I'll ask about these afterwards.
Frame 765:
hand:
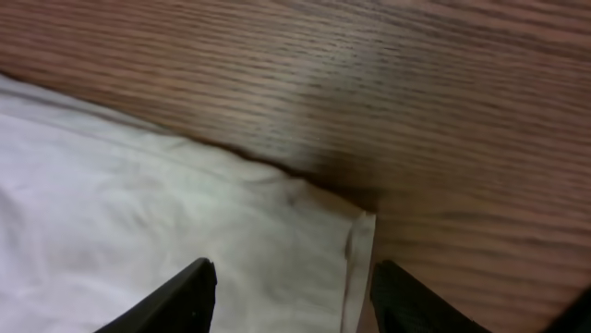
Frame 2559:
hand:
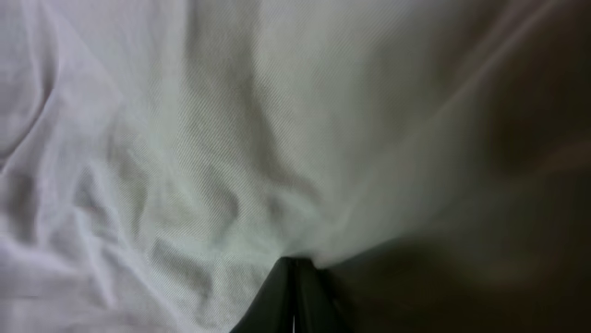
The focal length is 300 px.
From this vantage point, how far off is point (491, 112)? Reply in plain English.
Close to 0.074m.

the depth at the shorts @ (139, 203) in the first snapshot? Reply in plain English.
It's 0.168m away.

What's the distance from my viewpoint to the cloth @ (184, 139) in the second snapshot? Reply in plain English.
Looks like 0.117m.

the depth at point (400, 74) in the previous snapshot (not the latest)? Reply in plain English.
Looks like 0.153m.

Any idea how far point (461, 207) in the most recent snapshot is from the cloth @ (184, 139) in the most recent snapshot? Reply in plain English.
Close to 0.098m.

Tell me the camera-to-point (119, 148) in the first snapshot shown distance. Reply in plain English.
I'd estimate 0.159m.

